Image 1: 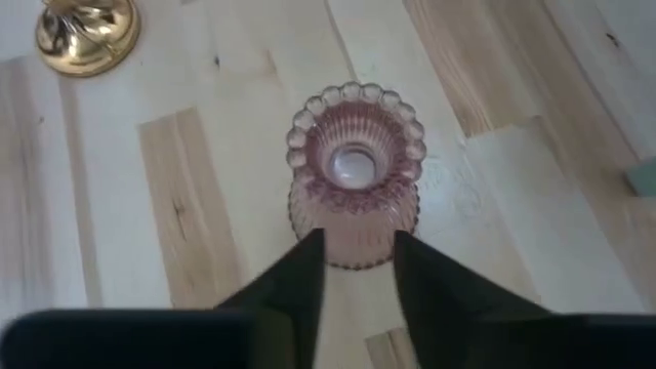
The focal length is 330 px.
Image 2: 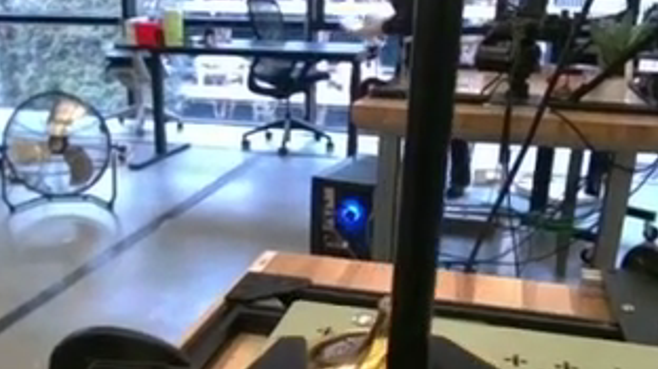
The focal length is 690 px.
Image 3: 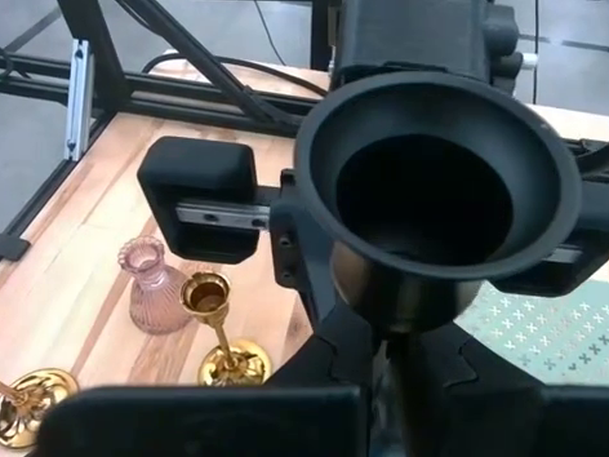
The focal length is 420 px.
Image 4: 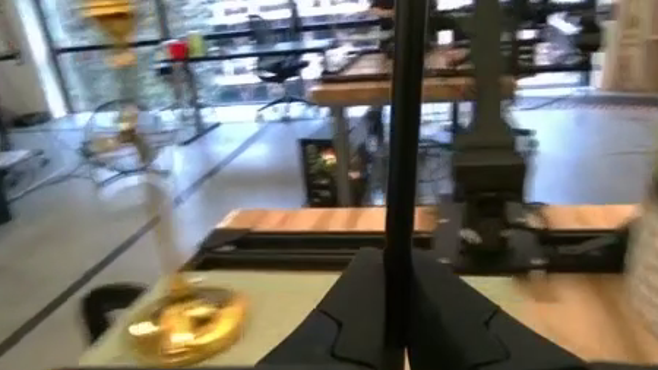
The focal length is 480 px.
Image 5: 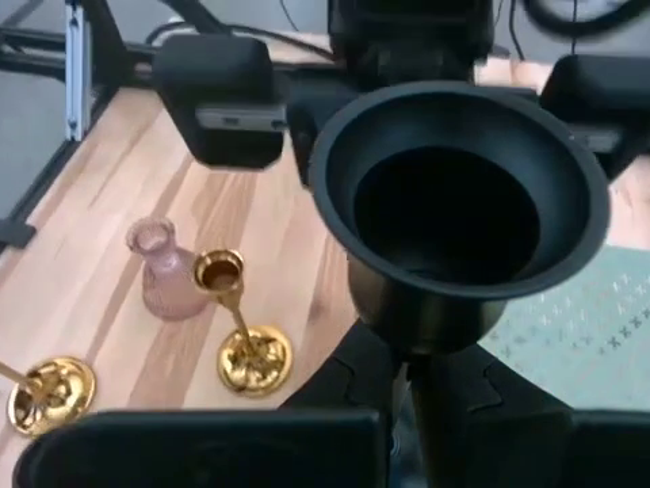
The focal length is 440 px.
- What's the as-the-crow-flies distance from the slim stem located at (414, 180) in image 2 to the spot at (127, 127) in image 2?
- Estimated: 4973 mm.
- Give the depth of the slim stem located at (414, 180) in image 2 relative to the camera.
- Estimated at 83 mm.
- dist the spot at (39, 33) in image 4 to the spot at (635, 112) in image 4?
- I get 5646 mm.
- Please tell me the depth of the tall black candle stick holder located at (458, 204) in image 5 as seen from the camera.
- Close to 83 mm.
